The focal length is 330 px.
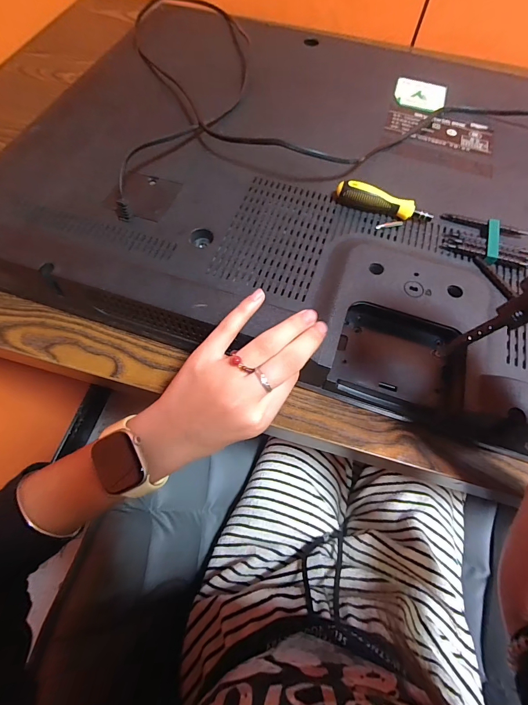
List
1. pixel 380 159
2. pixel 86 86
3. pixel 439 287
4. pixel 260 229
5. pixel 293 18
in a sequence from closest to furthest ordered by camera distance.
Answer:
pixel 439 287, pixel 260 229, pixel 380 159, pixel 86 86, pixel 293 18

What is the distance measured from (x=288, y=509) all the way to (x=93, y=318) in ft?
1.20

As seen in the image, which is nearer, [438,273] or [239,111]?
[438,273]

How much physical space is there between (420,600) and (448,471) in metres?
0.27

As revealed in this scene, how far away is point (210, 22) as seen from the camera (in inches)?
18.78

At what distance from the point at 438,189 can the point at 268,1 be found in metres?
0.55

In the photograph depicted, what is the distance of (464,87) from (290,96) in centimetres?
23.5

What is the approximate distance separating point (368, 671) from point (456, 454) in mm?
176

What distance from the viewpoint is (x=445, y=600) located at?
1.384ft

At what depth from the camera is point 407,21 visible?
21.55 inches

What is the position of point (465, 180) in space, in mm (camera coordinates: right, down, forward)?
(219, -186, 363)

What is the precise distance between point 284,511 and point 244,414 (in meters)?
0.33

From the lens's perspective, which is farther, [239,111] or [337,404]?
[239,111]

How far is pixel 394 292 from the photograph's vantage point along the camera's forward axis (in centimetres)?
28.7

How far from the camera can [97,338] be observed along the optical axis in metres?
0.32

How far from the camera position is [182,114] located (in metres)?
0.40

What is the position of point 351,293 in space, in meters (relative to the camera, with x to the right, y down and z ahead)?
(0.074, -0.050, 0.284)

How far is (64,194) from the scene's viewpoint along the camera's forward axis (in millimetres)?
337

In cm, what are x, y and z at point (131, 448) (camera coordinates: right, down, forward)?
(-9.0, 6.5, 22.8)

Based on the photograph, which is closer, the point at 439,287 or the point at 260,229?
the point at 439,287

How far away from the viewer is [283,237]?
32.1cm

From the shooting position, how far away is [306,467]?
1.709 feet

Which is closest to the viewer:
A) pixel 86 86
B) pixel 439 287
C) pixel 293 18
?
pixel 439 287
